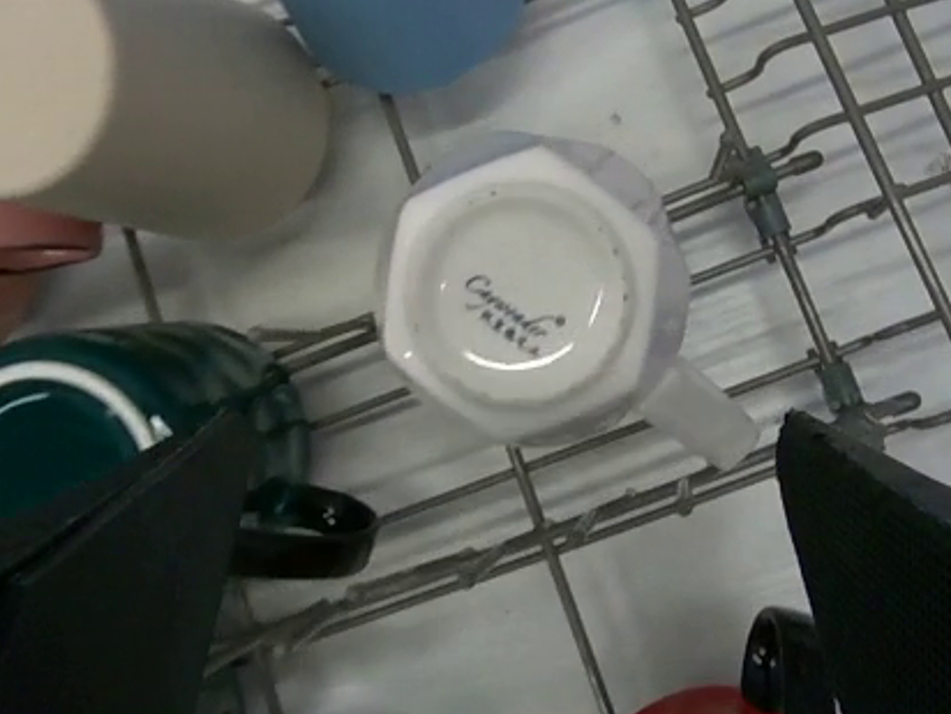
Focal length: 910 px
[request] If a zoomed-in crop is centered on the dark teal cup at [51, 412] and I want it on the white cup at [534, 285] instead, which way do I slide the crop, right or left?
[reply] right
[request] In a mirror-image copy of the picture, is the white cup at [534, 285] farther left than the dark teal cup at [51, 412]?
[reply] yes
